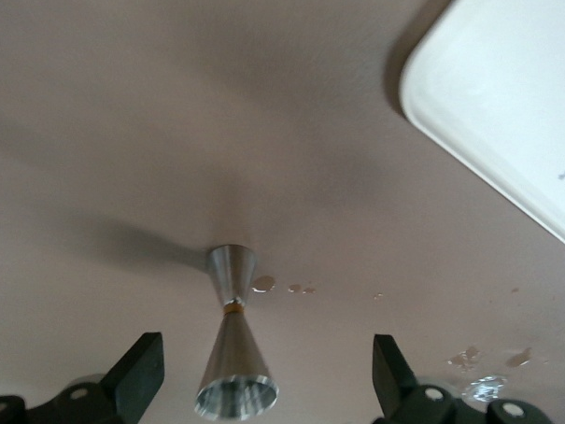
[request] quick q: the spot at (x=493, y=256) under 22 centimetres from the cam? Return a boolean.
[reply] false
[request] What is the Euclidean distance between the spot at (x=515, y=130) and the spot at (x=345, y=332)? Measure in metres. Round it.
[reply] about 0.25 metres
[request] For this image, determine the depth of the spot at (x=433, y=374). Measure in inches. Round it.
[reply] about 19 inches
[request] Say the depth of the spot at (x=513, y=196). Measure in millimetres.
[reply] about 302 millimetres
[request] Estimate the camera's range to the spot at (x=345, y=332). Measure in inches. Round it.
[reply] about 15 inches
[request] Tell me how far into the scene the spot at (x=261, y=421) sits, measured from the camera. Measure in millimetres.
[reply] about 471 millimetres
